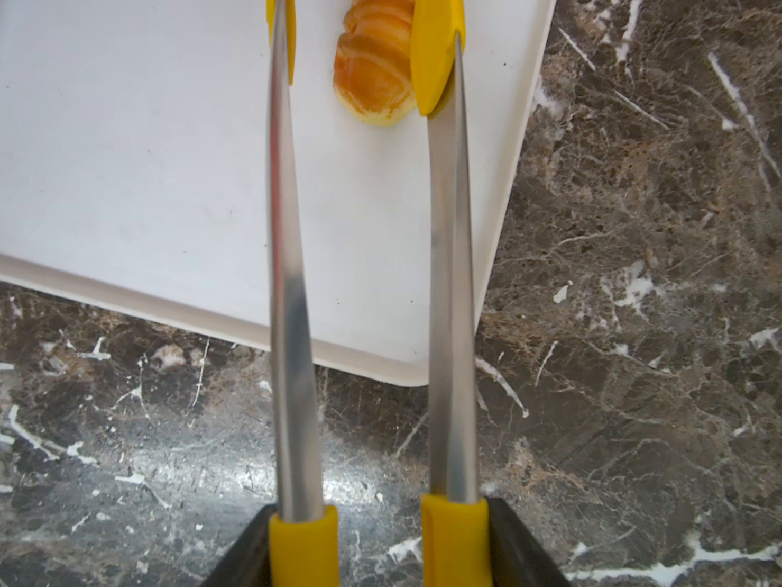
Compute the depth of the white tray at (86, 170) in camera coordinates. No need to be exact. Spell it out.
Answer: eighteen centimetres
In which direction and by how much should the end effector translate sideways to align with the white tray? No need to be exact. Spell it out.
Answer: left by fifteen centimetres
Seen from my wrist camera, is the white tray above or below my line, and how far? No need to be exact. Spell it out.
Answer: up by seven centimetres
